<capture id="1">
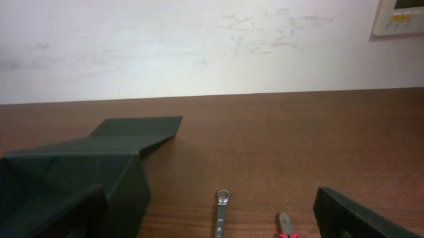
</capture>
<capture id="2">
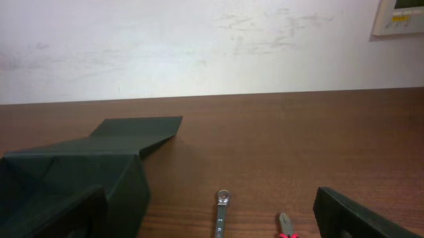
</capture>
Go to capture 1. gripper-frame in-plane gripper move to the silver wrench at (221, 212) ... 1.4 cm to the right and 17.4 cm down
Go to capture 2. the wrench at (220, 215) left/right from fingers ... 1.4 cm to the right
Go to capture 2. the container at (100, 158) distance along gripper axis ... 18.1 cm
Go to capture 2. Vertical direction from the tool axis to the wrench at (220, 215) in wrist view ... Down
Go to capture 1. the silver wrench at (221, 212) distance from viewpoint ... 30.2 cm
